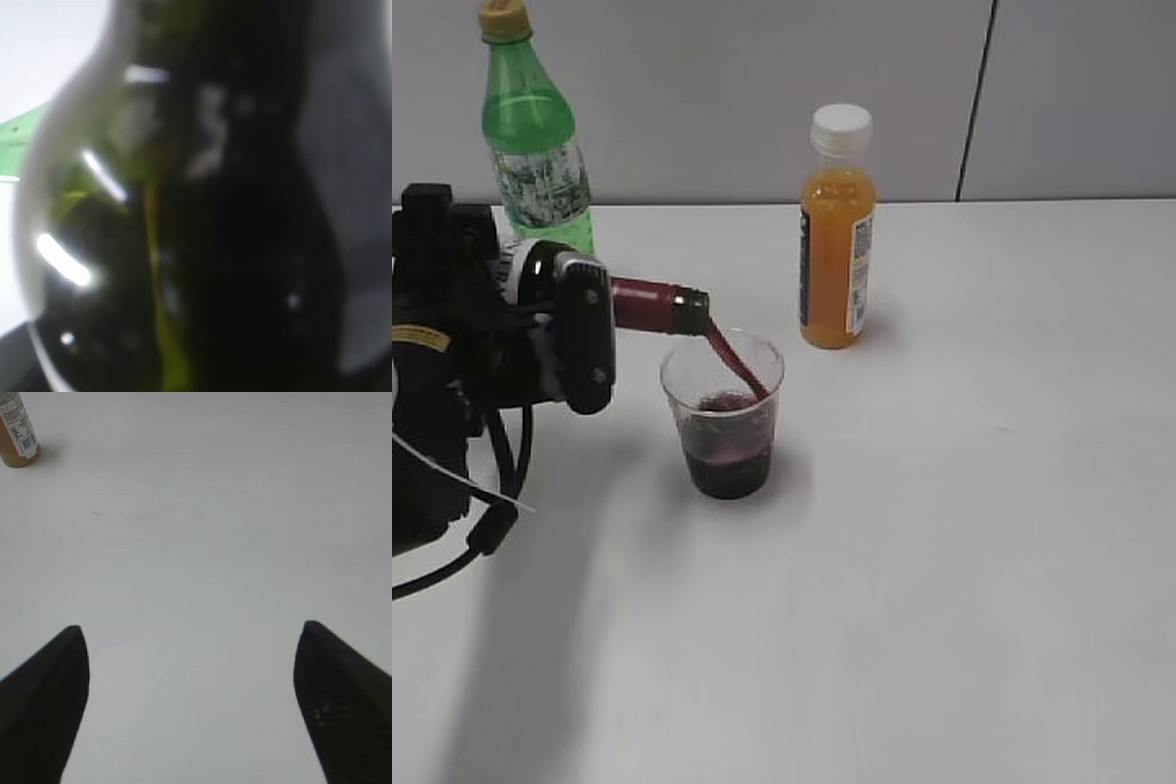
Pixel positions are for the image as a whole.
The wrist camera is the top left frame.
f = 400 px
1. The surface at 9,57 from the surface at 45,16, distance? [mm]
Roughly 42 millimeters in a straight line.
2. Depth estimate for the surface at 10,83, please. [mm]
Its depth is about 319 millimeters.
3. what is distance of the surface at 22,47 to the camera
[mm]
The surface at 22,47 sits about 314 millimeters away.
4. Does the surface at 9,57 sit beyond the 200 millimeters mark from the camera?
Yes.
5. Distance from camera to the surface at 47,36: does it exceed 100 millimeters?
Yes.
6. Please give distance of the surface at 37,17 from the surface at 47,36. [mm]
Somewhere around 15 millimeters.
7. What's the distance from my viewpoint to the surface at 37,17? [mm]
It's about 309 millimeters away.
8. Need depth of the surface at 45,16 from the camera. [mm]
Looks like 309 millimeters.
